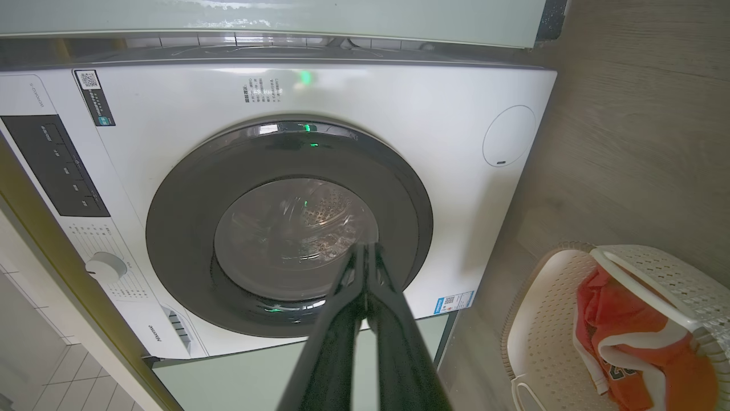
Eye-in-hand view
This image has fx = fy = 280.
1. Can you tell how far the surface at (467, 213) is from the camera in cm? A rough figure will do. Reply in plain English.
Somewhere near 57 centimetres.
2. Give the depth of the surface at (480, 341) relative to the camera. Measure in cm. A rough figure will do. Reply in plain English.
I'd say 84 centimetres.
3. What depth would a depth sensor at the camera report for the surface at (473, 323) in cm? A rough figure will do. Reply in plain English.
Approximately 84 centimetres.
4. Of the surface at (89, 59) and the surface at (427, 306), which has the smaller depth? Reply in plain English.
The surface at (89, 59) sits closer.
